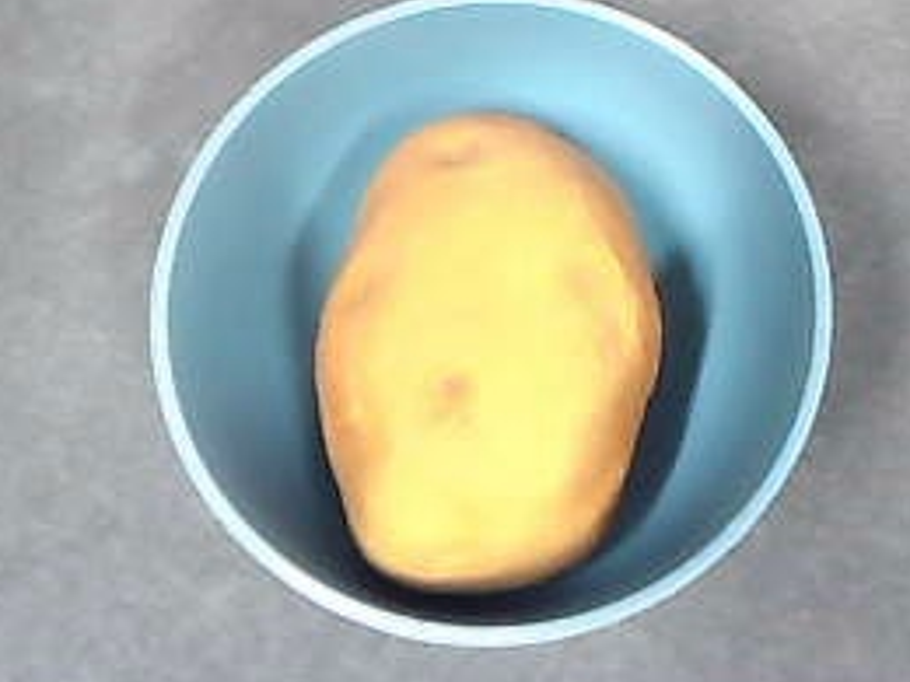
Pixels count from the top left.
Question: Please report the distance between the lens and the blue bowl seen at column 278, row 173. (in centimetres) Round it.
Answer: 31

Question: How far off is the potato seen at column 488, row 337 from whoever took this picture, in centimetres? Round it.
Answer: 27

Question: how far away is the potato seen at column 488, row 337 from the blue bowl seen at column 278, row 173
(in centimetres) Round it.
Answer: 6

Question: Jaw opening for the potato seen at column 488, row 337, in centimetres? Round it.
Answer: 6

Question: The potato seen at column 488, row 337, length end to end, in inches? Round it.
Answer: 3

